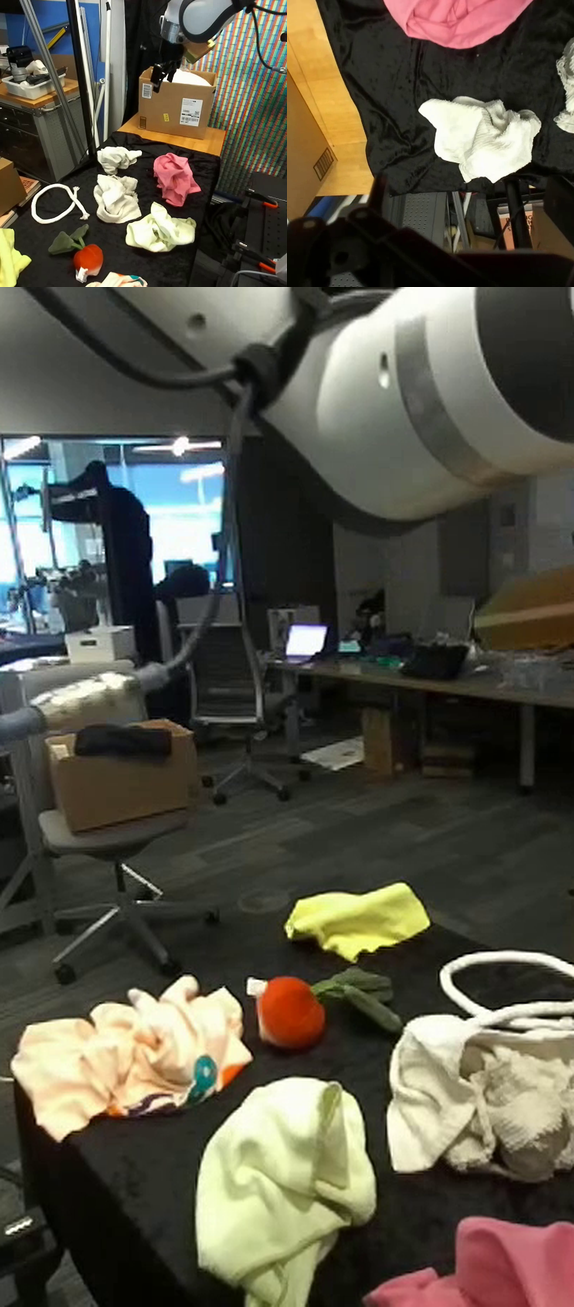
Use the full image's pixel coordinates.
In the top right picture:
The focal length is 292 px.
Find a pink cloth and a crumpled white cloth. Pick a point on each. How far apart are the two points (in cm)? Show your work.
Pink cloth: at (459, 20), depth ≈ 45.3 cm
Crumpled white cloth: at (485, 135), depth ≈ 51.5 cm
Offset in the image plane ≈ 18.6 cm
Depth offset = 51.5 − 45.3 = 6.2 cm
Distance = √(offset in the image plane² + depth offset²) = √(18.6² + 6.2²) = 19.6 cm
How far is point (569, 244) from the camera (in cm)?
94.1
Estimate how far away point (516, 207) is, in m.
0.528
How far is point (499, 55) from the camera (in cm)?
49.8
